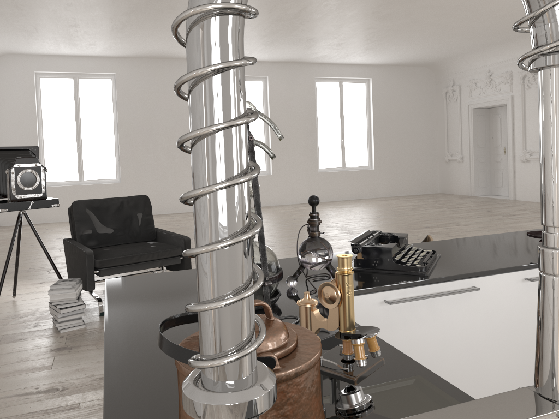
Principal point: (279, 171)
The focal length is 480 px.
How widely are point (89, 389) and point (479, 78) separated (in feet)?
41.2

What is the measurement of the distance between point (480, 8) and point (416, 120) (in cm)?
595

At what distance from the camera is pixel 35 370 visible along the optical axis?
314 centimetres

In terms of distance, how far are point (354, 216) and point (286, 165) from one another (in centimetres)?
339

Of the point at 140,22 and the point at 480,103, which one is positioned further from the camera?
the point at 480,103

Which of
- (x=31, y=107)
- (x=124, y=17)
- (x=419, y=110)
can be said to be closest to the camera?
(x=124, y=17)

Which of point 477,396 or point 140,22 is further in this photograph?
point 140,22

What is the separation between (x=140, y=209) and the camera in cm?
514

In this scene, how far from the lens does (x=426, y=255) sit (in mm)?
2031

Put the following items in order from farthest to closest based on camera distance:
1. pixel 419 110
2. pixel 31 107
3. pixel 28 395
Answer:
pixel 419 110 → pixel 31 107 → pixel 28 395

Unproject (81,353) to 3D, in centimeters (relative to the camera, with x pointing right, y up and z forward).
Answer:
(-139, -128, 338)

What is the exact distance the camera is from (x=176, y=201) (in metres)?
12.0

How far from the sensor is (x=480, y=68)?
12.9 m

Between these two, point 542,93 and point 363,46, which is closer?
point 542,93

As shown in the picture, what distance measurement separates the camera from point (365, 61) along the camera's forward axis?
13.2 m

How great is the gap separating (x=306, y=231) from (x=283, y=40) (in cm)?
443

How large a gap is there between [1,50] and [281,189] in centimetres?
724

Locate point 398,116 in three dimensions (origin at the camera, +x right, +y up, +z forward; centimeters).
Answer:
(348, 160, 1416)

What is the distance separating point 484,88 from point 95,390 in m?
12.4

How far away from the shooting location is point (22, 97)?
10835mm

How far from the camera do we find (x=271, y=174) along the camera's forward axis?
42.4 ft

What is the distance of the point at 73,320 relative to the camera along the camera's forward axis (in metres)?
3.88

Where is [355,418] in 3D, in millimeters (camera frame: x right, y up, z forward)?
(113, -369, 718)
